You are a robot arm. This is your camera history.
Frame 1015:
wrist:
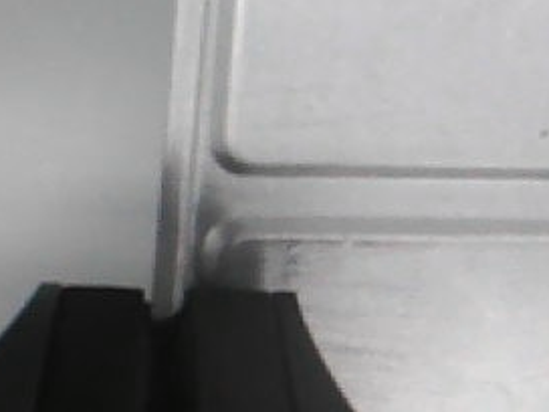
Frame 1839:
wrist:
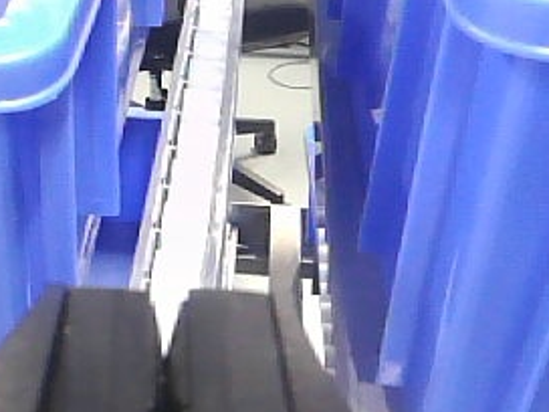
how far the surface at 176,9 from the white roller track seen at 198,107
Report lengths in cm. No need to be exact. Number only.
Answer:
13
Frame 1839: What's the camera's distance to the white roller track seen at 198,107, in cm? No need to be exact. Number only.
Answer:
54
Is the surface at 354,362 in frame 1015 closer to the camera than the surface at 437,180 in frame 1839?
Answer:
yes
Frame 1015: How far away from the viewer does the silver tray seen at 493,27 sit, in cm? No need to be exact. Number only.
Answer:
13
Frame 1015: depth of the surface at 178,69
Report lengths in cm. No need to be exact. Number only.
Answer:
13
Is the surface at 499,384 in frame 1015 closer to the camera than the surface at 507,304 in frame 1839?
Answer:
yes
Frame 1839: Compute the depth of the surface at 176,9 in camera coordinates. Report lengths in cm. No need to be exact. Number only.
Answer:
64
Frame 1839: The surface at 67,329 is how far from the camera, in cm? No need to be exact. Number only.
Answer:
10
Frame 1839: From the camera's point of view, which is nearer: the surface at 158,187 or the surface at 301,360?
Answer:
surface at 301,360
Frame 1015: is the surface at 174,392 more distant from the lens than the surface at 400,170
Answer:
no
